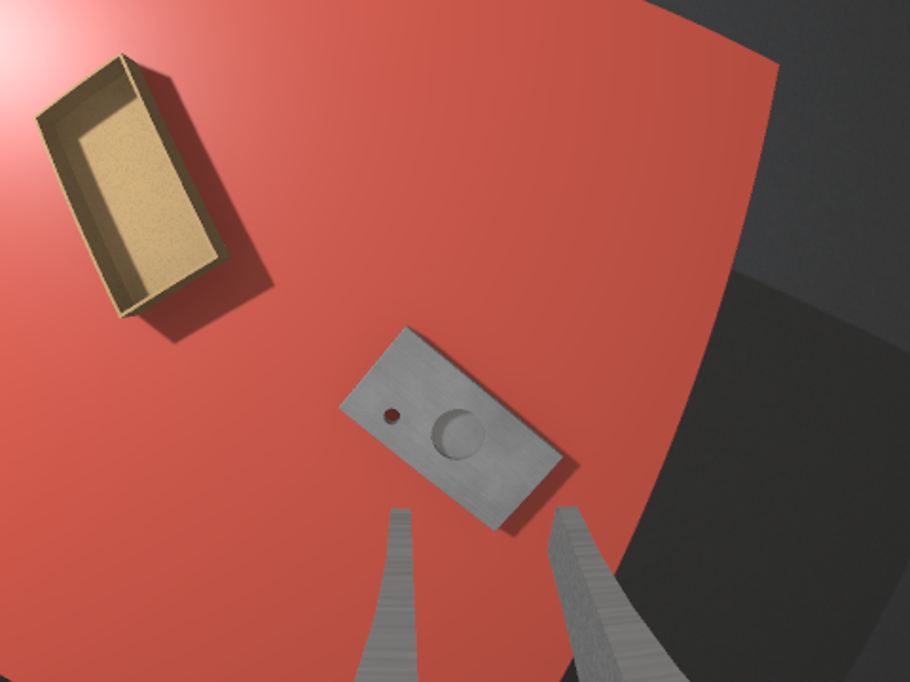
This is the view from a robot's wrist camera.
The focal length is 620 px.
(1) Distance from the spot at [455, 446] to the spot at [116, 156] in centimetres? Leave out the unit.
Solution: 36.0
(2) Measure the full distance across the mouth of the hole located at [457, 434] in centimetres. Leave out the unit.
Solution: 4.0
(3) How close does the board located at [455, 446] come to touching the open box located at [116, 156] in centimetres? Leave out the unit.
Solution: 13.8
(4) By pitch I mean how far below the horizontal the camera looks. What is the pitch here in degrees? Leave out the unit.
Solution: 83
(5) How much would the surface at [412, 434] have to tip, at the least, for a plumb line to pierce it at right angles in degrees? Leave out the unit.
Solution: 0
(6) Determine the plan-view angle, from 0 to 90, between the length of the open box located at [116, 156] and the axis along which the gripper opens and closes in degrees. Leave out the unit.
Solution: 61
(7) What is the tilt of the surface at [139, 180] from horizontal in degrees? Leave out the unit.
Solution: 0
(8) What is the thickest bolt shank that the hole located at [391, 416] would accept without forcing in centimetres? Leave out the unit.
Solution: 1.3
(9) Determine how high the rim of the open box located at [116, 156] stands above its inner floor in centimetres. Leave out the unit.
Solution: 2.9
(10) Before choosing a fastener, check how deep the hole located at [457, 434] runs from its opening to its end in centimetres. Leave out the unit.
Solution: 0.7
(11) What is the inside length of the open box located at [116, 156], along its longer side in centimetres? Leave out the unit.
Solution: 18.6
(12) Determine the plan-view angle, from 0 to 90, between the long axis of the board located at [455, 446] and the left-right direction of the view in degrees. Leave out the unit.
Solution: 40
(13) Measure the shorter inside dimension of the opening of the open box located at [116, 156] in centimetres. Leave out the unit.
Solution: 8.9
